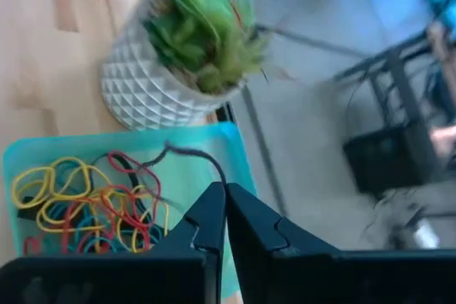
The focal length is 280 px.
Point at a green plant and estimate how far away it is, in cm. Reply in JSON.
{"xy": [209, 46], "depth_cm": 23.9}
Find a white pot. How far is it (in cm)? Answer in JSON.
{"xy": [152, 102], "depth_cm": 26.9}
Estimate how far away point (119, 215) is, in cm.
26.6
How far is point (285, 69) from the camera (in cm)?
221.0
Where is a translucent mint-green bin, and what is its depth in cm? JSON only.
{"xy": [186, 173], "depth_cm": 36.9}
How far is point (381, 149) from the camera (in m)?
2.250
